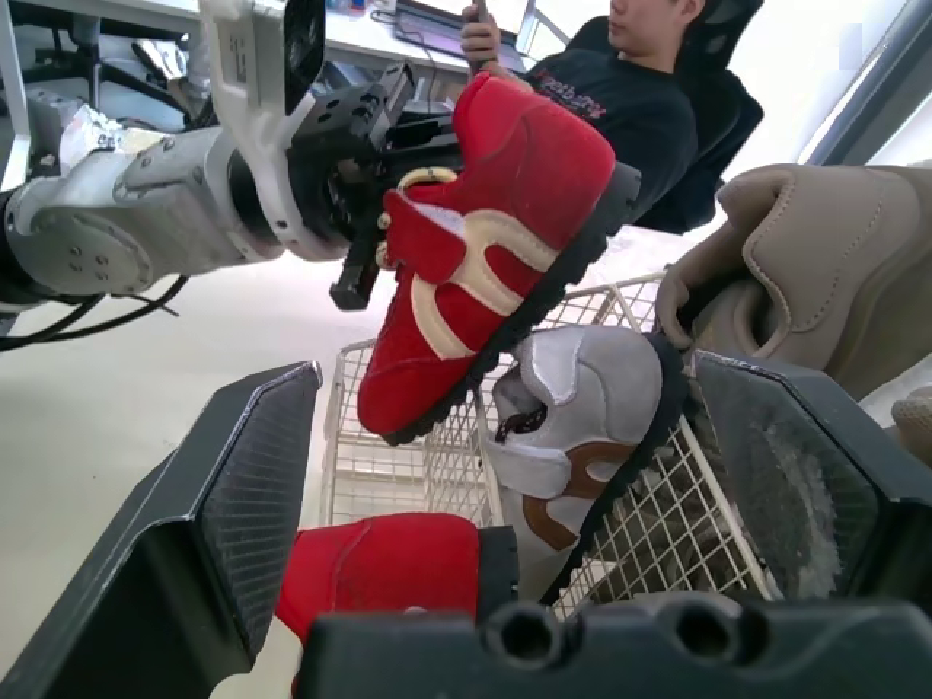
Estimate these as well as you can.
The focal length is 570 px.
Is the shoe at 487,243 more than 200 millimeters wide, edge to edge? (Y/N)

N

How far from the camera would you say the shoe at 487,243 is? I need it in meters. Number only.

0.193

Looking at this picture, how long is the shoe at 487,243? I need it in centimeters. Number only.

13.4

